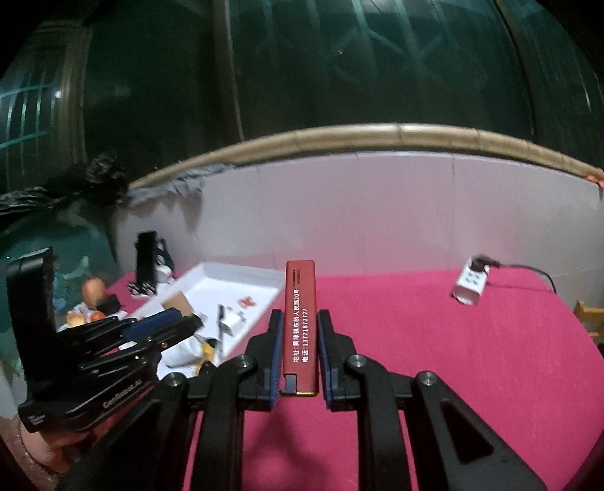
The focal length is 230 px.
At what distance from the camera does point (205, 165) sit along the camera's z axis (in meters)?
0.489

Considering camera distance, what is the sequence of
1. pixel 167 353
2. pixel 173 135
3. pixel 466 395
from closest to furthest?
pixel 466 395 < pixel 167 353 < pixel 173 135

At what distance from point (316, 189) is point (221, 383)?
0.414m

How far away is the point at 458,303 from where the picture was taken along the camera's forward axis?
1.118ft

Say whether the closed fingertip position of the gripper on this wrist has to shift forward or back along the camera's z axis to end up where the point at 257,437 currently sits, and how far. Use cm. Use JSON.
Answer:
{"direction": "forward", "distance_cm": 7.0}

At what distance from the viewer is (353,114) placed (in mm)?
529

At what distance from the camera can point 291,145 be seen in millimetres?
440

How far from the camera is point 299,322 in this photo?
0.113 m

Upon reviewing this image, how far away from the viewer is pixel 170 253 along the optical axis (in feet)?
1.908

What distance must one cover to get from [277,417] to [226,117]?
2.089 ft

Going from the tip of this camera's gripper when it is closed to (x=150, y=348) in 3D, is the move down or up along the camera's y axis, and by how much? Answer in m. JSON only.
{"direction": "down", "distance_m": 0.032}

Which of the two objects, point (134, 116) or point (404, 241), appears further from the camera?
point (134, 116)

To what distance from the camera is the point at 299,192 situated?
0.447 meters

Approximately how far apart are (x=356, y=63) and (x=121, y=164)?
748 millimetres

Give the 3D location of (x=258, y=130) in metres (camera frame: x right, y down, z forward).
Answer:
(-0.113, -0.339, 0.566)

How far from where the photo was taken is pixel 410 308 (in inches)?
14.22

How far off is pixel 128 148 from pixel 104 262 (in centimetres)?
42.8

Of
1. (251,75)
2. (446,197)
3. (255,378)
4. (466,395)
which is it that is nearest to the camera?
(255,378)

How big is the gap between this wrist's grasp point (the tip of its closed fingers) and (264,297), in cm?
34.1

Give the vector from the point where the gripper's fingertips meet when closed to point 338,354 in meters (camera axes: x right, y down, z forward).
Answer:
(0.014, 0.003, -0.043)

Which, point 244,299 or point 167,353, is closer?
point 167,353

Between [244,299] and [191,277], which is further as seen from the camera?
[191,277]

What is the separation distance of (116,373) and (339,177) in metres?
0.436

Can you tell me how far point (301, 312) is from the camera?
0.386 feet

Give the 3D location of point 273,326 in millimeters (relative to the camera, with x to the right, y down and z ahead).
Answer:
(-12, 33, 104)

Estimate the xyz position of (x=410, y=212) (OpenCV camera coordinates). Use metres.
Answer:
(0.218, -0.083, 0.415)

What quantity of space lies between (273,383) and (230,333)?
31.7 cm
